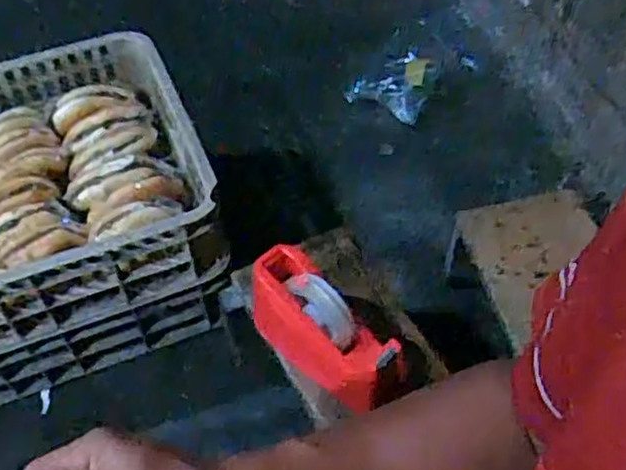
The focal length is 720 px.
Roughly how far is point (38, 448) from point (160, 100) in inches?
22.13

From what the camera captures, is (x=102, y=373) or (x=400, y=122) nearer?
(x=102, y=373)

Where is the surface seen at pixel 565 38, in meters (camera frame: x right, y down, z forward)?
(0.420, -0.326, 1.226)

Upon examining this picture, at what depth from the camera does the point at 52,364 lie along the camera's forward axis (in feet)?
3.250

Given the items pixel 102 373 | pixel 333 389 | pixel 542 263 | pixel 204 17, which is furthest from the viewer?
pixel 204 17

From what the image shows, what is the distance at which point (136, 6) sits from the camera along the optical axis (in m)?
1.072

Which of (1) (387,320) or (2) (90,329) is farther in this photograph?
(2) (90,329)

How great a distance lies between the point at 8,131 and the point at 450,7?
754mm

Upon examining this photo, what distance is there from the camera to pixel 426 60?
1.292m

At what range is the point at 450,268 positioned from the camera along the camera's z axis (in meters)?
1.024

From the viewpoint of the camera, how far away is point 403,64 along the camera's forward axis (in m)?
1.299

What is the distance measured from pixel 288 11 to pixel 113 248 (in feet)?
2.364

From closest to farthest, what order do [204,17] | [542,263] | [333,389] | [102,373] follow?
[333,389] < [542,263] < [102,373] < [204,17]

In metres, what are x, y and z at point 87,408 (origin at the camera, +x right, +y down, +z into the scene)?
(-0.349, 0.268, 1.087)

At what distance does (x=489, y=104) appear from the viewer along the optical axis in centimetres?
131.1

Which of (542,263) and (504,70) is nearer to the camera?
(542,263)

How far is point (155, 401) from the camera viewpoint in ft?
3.676

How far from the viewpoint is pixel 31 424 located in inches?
41.60

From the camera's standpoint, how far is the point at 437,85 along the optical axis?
4.253 feet

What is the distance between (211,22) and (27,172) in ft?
1.429

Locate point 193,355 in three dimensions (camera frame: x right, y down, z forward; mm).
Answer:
(-186, 187, 1100)

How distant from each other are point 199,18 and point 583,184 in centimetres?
69.8

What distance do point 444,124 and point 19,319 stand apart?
2.648 feet
